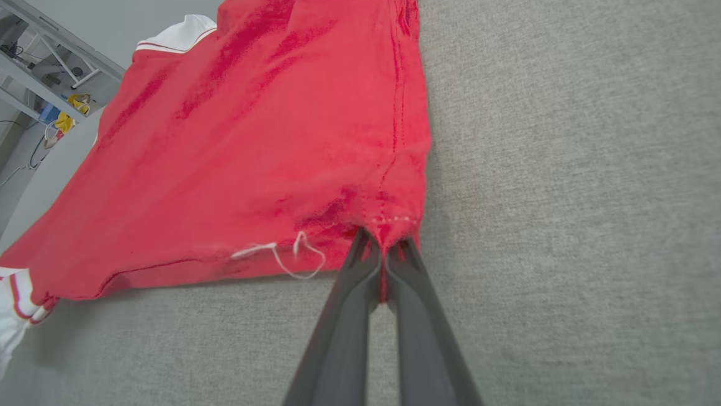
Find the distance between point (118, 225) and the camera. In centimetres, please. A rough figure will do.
About 24 centimetres.
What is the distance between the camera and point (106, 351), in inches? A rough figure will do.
About 9 inches.
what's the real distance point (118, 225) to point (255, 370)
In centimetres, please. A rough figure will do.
About 17 centimetres.
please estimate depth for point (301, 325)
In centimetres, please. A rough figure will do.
About 15 centimetres.
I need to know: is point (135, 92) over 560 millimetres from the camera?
No.
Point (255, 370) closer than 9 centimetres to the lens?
No.
